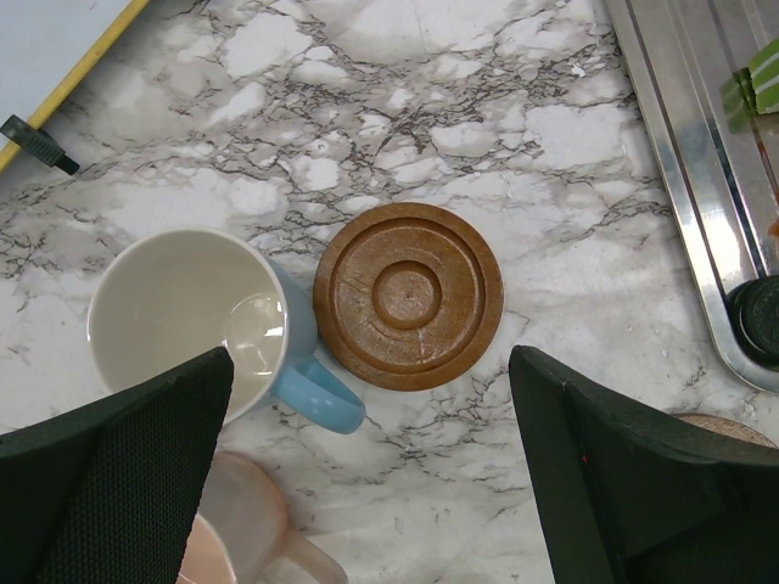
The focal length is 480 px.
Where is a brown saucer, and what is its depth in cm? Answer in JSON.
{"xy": [409, 286], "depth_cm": 28.0}
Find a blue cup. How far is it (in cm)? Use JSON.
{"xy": [190, 291], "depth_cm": 24.1}
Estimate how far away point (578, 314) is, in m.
0.278
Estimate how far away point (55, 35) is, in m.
0.278
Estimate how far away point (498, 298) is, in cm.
27.3
